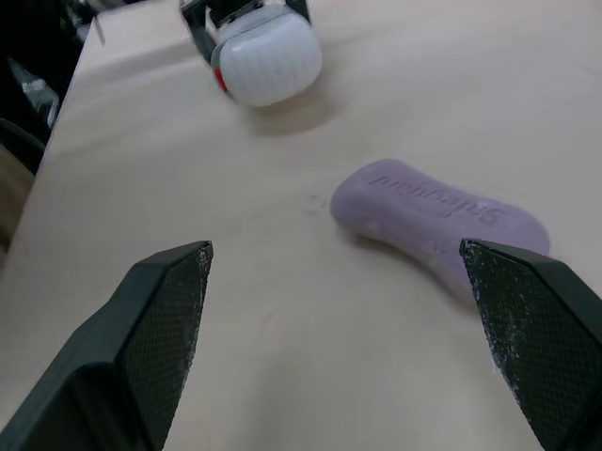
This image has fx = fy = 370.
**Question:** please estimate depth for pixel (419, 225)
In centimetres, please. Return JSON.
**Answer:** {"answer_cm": 14.8}

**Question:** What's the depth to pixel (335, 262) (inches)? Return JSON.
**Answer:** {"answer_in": 6.2}

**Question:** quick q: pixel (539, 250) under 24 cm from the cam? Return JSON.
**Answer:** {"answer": true}

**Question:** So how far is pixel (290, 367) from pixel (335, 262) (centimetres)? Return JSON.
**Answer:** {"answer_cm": 5.1}

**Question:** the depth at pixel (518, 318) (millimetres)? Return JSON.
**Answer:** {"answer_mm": 76}

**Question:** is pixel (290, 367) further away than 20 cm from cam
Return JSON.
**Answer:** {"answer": false}

